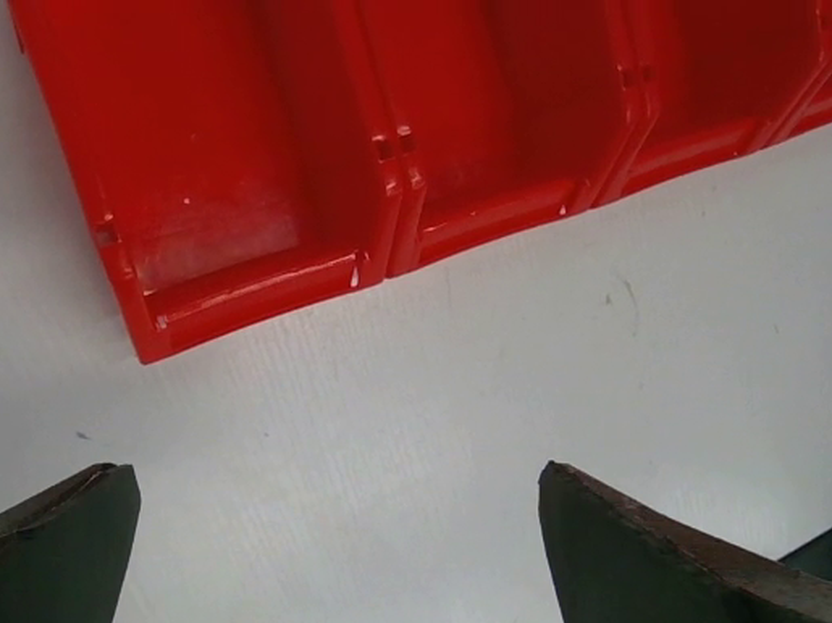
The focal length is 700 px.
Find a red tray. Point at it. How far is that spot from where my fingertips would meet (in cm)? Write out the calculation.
Where the fingertips would meet: at (335, 480), depth ≈ 14.9 cm
Red tray: at (215, 104), depth ≈ 32.2 cm
Forward = object depth - fingertip depth = 32.2 - 14.9 = 17.3 cm
Right of the fingertips ≈ -5.7 cm
Down from the fingertips ≈ -15.2 cm
Straight-line distance = √(forward² + right² + down²) = √(17.3² + (-5.7)² + (-15.2)²) = 23.7 cm
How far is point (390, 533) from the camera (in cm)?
39.3
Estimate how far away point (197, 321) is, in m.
0.30
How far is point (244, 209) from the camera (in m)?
0.33
